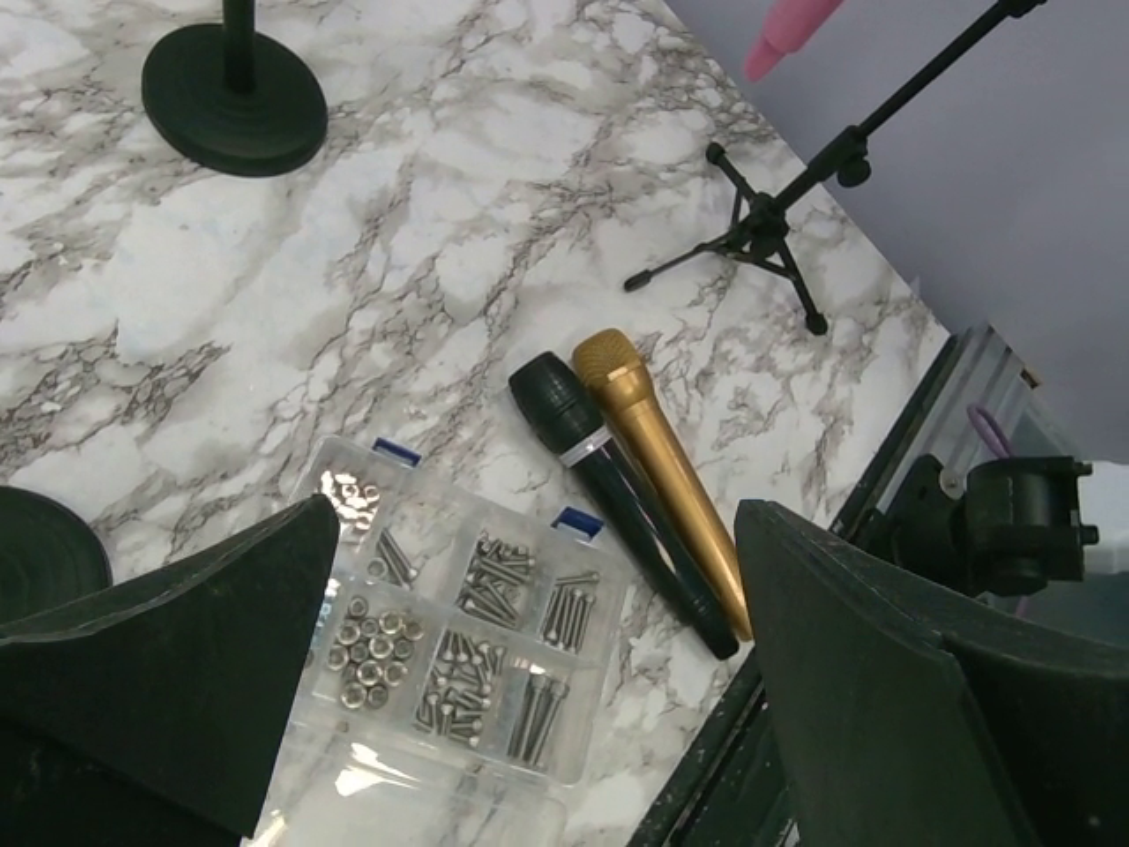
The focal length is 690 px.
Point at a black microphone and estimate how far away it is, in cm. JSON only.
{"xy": [567, 419], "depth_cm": 43.7}
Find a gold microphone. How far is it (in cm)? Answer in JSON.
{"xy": [609, 362], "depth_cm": 45.8}
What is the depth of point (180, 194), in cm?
41.9
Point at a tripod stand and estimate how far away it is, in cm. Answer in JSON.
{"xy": [754, 239], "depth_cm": 55.2}
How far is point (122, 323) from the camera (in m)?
0.383
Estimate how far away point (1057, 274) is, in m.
0.654
